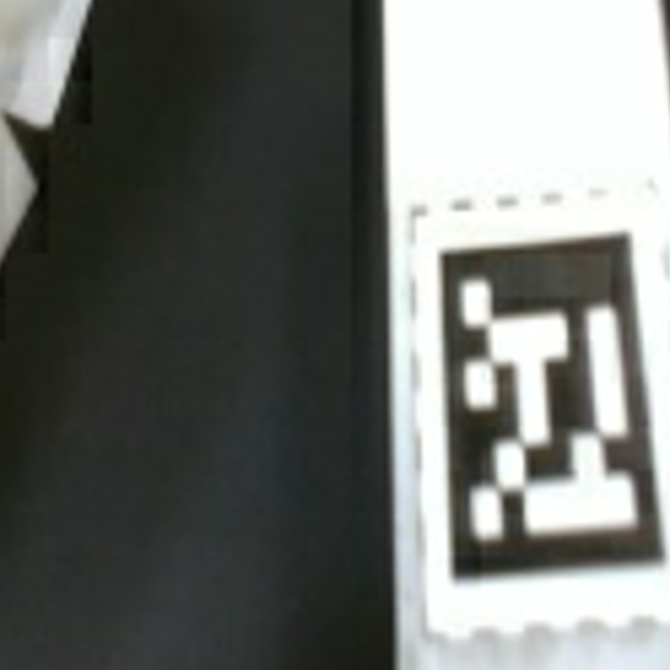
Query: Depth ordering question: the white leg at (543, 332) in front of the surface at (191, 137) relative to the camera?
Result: Yes.
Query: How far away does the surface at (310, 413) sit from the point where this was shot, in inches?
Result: 4.6 inches.
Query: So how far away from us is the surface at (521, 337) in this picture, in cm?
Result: 8.2 centimeters.
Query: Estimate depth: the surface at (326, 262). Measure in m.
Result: 0.122 meters.
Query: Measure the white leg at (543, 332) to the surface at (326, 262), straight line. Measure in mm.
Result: 46 millimeters.
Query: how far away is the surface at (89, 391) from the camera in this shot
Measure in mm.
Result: 122 millimeters.
